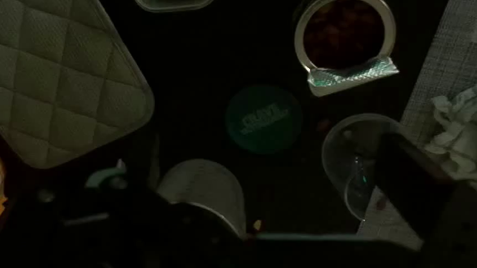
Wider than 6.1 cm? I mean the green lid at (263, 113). yep
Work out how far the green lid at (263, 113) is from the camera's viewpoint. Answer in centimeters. 46.1
